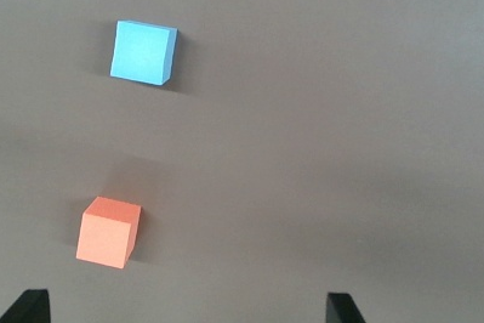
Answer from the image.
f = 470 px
**If you cut the photo in half but wanted to keep the orange block at 108,224, which half would you keep, right or left?**
left

**Cropping away the half of the image with the orange block at 108,224, which half would be kept, right or left?**
right

